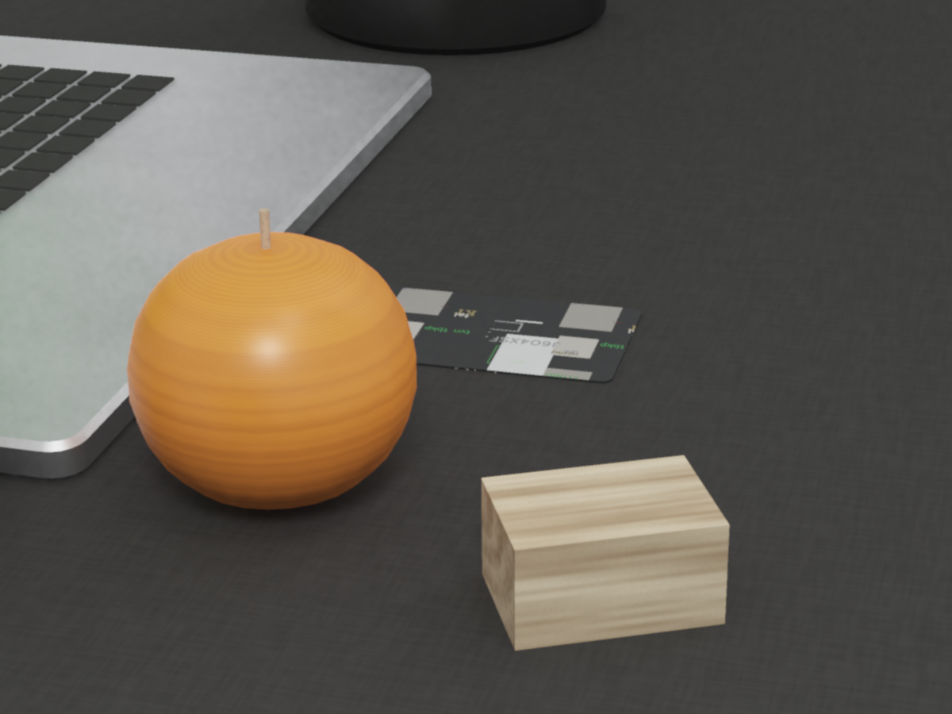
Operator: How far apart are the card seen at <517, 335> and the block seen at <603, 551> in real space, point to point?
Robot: 174 millimetres
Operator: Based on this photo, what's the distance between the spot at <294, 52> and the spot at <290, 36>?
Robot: 25 millimetres
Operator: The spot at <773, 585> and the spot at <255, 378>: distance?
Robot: 137 millimetres
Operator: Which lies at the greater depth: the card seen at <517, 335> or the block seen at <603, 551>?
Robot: the card
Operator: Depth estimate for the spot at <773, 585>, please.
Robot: 529 millimetres
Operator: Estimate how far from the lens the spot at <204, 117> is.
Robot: 819 millimetres
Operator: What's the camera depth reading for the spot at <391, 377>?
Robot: 542 millimetres
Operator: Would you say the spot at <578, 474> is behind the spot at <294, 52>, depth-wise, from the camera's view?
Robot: no
